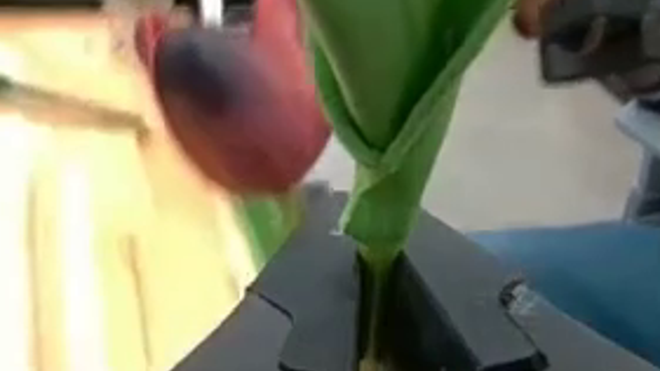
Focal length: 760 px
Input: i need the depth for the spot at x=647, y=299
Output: Approximately 81.3 centimetres.
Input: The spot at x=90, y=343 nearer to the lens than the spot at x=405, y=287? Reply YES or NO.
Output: NO
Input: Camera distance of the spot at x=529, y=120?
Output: It's 257.2 centimetres away.
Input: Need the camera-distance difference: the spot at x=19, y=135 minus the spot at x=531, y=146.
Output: That's about -180.4 centimetres.
